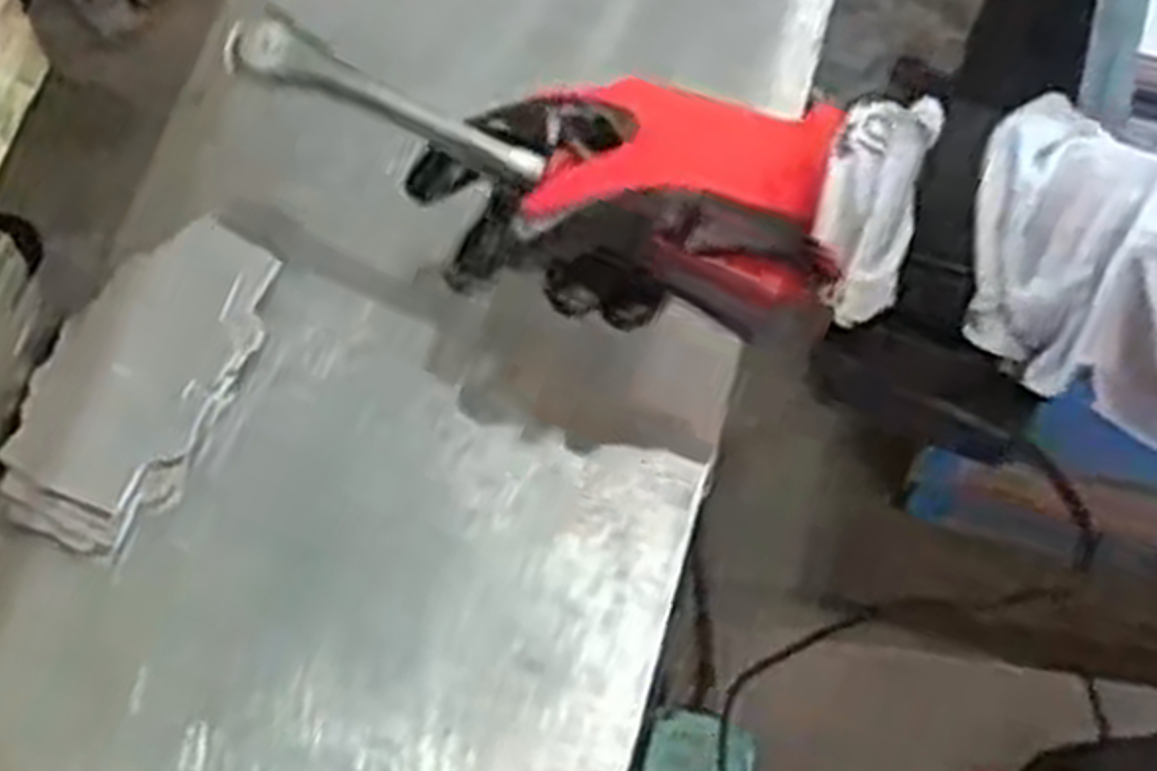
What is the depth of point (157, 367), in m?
0.589
